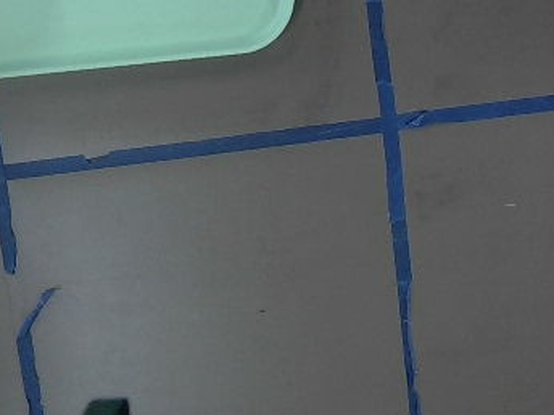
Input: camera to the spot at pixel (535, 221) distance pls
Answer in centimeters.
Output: About 48 cm
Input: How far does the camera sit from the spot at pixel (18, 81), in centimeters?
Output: About 45 cm
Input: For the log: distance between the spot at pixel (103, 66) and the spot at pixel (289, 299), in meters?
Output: About 0.19 m
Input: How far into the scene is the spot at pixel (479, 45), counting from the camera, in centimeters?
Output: About 46 cm
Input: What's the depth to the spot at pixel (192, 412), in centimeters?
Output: About 50 cm
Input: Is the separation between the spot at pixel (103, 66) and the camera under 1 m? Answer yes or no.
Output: Yes
